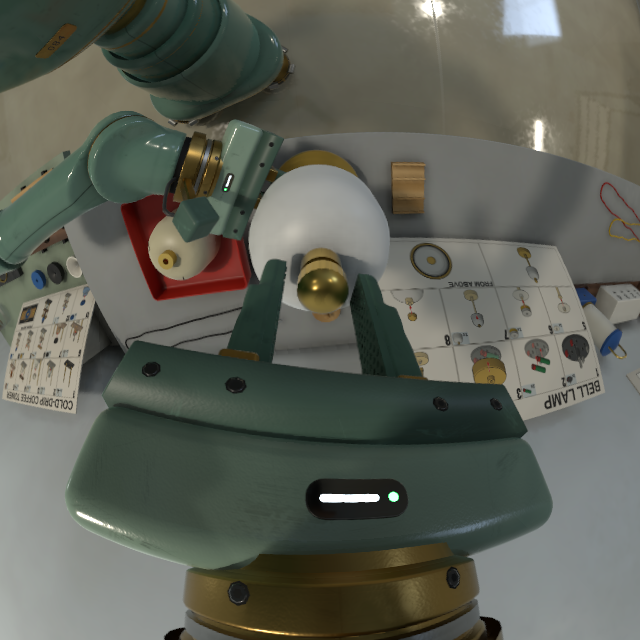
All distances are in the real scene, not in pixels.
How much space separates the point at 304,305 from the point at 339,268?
0.085 feet

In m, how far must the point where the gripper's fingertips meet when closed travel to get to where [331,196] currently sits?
0.052

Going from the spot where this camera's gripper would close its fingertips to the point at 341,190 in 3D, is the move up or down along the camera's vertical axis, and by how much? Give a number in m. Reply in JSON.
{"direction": "up", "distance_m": 0.056}

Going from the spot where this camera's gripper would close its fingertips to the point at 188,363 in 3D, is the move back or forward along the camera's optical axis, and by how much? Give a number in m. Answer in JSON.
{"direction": "back", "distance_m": 0.091}

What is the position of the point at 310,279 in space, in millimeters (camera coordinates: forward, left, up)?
(133, 5, 19)

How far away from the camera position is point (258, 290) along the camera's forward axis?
11.3 centimetres

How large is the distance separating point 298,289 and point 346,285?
24 mm

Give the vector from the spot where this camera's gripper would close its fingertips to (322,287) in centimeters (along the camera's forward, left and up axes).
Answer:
(-1.9, -0.1, -0.5)

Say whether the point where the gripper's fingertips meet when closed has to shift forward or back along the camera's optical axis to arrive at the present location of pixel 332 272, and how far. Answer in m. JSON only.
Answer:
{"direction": "back", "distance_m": 0.018}

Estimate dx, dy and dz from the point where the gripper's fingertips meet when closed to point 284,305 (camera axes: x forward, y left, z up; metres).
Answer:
(0.344, 0.063, 0.005)

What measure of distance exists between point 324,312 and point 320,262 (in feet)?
0.083

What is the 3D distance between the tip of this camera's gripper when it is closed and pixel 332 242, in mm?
26

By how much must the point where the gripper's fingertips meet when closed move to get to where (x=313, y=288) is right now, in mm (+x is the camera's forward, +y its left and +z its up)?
(-19, 3, -5)

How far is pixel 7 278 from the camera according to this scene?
0.447 metres

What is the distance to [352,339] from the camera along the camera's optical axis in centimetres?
54.6

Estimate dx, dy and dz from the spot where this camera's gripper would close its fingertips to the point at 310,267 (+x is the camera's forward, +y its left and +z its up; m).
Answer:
(-0.014, 0.004, 0.006)

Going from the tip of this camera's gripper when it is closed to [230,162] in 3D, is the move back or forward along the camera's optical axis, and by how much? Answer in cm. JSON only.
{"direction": "forward", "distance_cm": 5.9}

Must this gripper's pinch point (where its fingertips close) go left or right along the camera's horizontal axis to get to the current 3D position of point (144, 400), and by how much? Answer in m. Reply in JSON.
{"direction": "left", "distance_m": 0.037}

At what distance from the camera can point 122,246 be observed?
0.408m

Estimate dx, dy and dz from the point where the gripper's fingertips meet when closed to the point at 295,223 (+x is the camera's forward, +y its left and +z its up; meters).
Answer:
(0.002, 0.014, 0.035)
